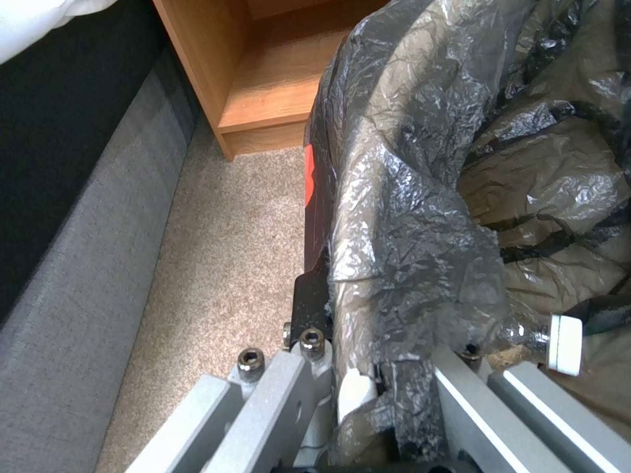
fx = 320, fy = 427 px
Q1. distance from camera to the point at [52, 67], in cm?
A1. Maybe 38 cm.

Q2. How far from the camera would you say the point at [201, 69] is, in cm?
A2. 57 cm from the camera.

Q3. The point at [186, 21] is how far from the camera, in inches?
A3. Around 21 in.

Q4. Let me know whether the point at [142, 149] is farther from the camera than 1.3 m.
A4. No.

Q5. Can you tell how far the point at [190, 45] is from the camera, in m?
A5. It's roughly 0.54 m from the lens.

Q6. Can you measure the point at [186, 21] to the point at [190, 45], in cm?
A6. They're about 3 cm apart.

